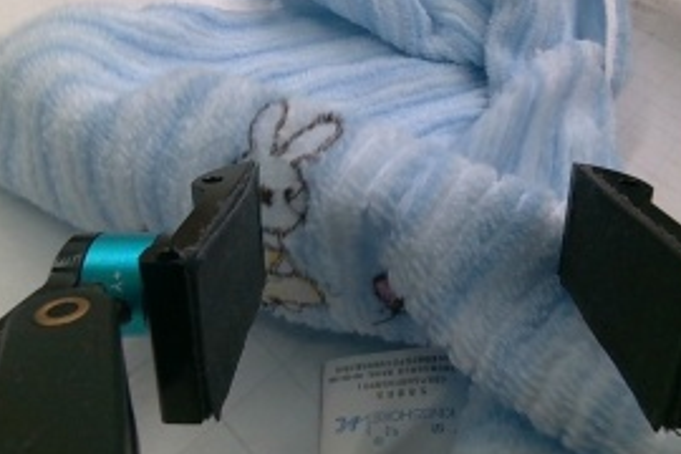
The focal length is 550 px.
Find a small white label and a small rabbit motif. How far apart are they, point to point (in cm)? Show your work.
Small white label: at (394, 392), depth ≈ 14.1 cm
Small rabbit motif: at (288, 145), depth ≈ 11.8 cm
Difference in the image plane ≈ 6.7 cm
Depth difference = 14.1 − 11.8 = 2.3 cm
Distance = √(difference in the image plane² + depth difference²) = √(6.7² + 2.3²) = 7.1 cm
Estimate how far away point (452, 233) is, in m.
0.110
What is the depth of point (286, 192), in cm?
11.7
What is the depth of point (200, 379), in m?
0.071
